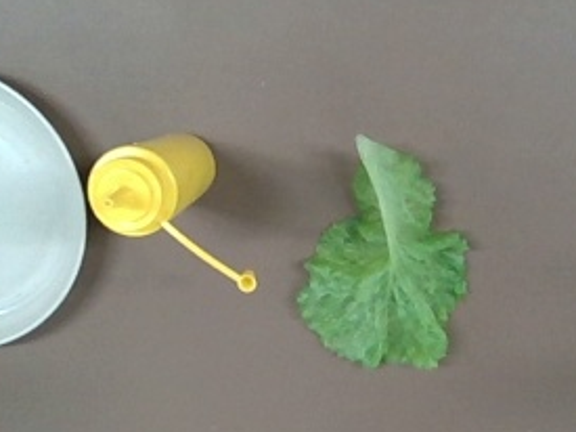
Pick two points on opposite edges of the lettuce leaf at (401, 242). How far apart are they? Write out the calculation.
True size: about 14.1 cm
Edge pixels: (355, 361), (428, 176)
Apparent size = sqrt((428 - 355)^2 + (361 - 176)^2) = 199 px
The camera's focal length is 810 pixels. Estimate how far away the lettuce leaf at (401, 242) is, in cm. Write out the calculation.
Depth = focal length * true size / apparent size = 810 * 14.1 / 199 = 57.4 cm
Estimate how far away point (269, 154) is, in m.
0.558
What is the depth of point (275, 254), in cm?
57.6
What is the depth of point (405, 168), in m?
0.530
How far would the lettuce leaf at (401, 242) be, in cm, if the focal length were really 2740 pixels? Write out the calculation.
Depth = focal length * true size / apparent size = 2740 * 14.1 / 199 = 194.1 cm
